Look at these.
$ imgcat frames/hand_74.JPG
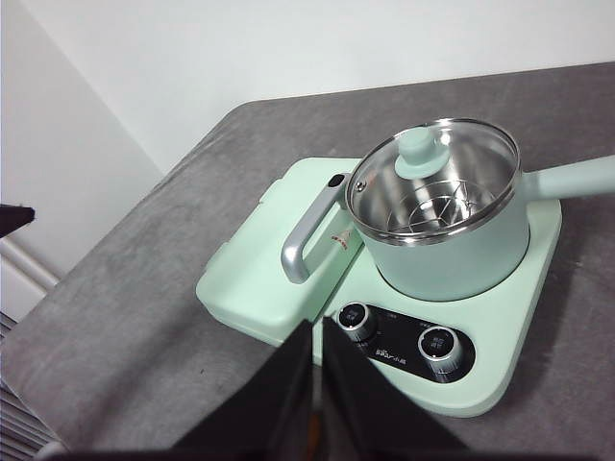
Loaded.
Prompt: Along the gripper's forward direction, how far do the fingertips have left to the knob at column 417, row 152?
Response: 0.262 meters forward.

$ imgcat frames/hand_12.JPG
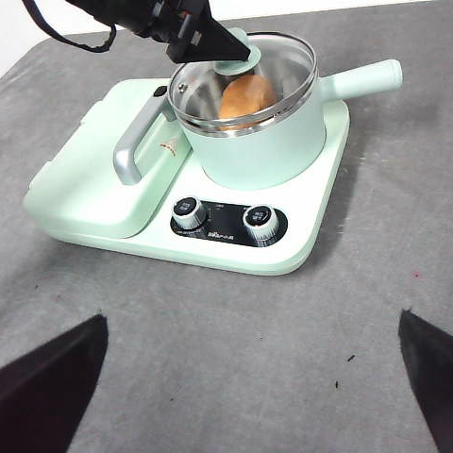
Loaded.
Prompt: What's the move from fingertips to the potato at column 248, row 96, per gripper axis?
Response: I'd say 0.005 meters to the left, 0.037 meters up and 0.350 meters forward.

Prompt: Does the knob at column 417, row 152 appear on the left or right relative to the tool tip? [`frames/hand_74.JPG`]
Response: Right, as far as I can tell.

